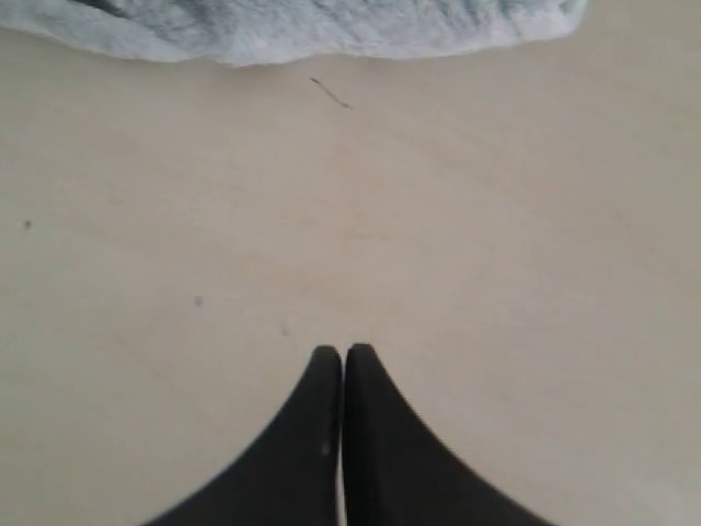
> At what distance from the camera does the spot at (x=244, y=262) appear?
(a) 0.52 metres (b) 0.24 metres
b
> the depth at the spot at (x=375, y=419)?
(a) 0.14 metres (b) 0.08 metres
b
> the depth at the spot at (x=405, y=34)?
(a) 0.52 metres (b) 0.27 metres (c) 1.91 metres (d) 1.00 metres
b
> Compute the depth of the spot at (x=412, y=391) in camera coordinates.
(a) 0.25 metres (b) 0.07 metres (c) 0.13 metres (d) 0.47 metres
a
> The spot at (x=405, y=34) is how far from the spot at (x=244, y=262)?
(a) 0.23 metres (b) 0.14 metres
b
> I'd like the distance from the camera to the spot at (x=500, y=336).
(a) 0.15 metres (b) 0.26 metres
b
